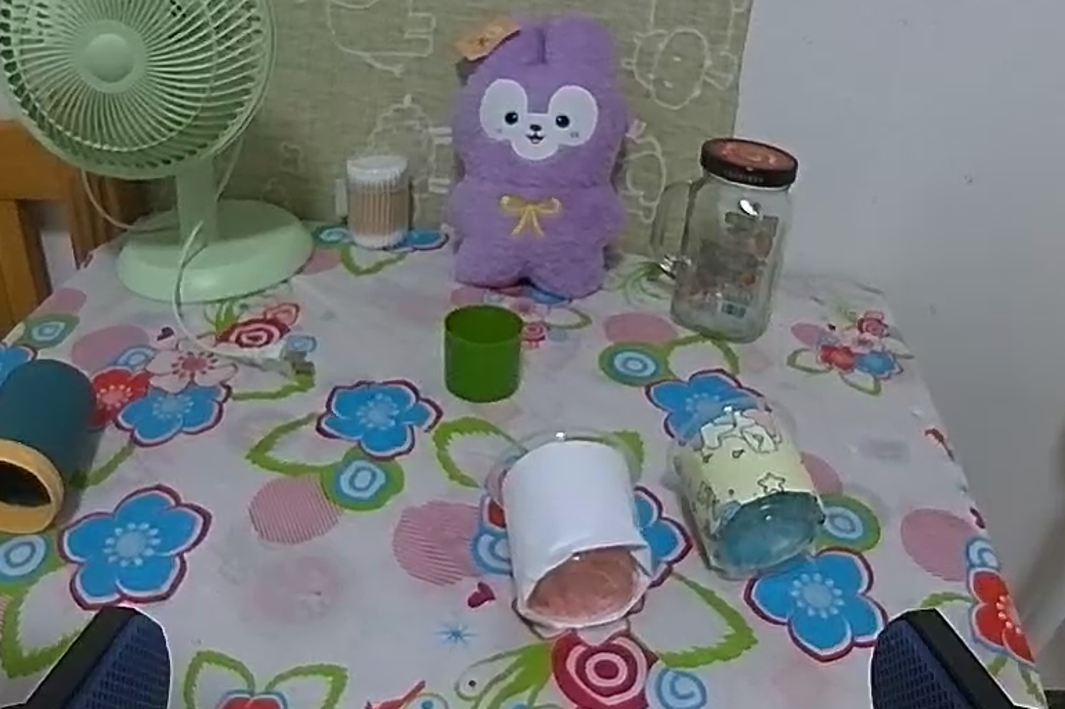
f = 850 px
<question>After rotating this photo by 180 degrees, is the pale green desk fan to the right or left of the dark lid?</question>
<answer>right</answer>
<question>If the image were flipped only top to bottom, which side of the dark lid would the purple plush rabbit be on, right or left?</question>
<answer>left</answer>
<question>Suppose the purple plush rabbit gets towed away from the pale green desk fan. Which side of the purple plush rabbit is at the back, left or right?</question>
<answer>left</answer>
